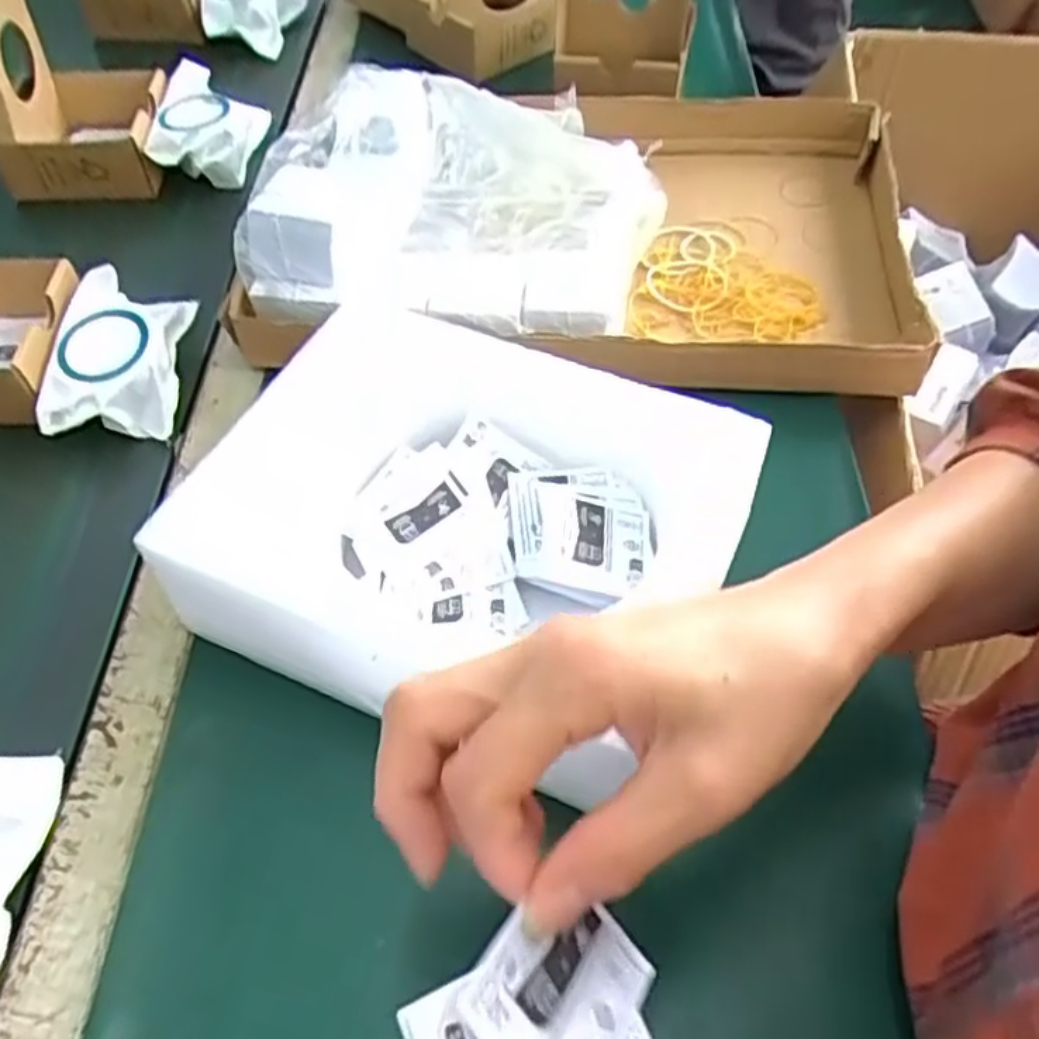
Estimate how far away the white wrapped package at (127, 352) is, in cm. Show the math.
Opposite edges: (99, 265), (64, 433)
Physical size ≈ 10.4 cm
Size in pixels = √((99 - 64)² + (433 - 265)²) = 172 px
Focal length ≈ 900 px
Distance from the camera = focal length · physical size / size in pixels = 900 · 10.4 / 172 = 54.4 cm
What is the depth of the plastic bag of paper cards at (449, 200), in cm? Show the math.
Opposite edges: (253, 187), (664, 217)
Physical size ≈ 25.8 cm
Size in pixels = √((664 - 253)² + (217 - 187)²) = 412 px
Distance from the camera = focal length · physical size / size in pixels = 900 · 25.8 / 412 = 56.4 cm
